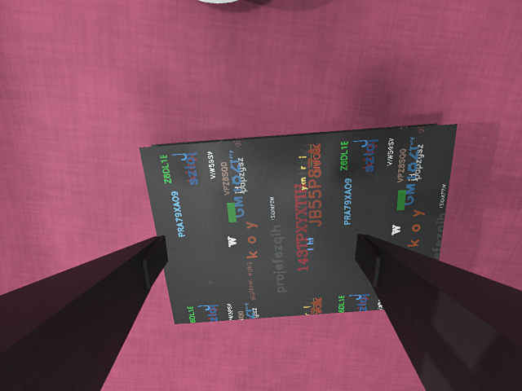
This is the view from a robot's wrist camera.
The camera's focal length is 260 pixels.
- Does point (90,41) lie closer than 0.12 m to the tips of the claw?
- No
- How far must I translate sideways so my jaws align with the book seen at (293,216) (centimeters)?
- 2.2 cm right
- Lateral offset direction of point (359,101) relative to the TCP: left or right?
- Right
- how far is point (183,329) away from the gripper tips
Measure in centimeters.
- Roughly 16.6 cm
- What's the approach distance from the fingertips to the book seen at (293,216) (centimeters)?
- Roughly 6.4 cm
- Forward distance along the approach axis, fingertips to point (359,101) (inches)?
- Roughly 3.4 in
